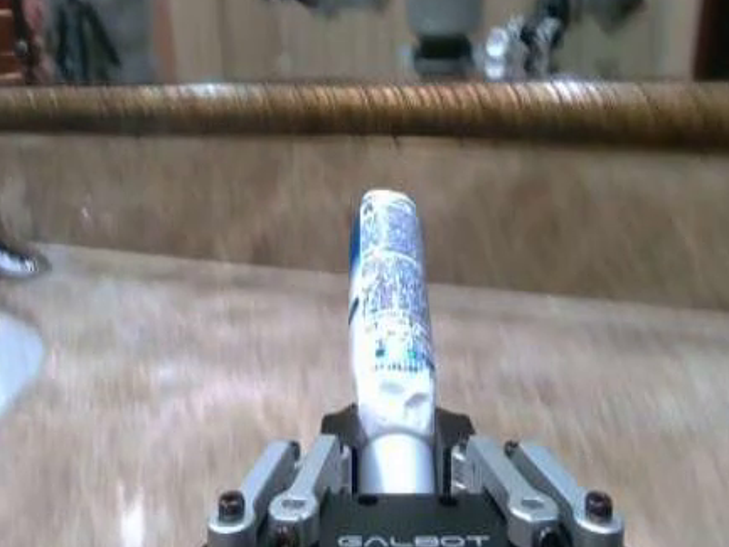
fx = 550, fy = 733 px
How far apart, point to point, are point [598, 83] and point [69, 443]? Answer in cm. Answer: 53.7 centimeters
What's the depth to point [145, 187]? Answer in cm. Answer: 72.8 centimeters
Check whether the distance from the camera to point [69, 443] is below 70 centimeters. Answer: yes
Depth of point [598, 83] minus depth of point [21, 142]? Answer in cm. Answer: -25.9 centimeters
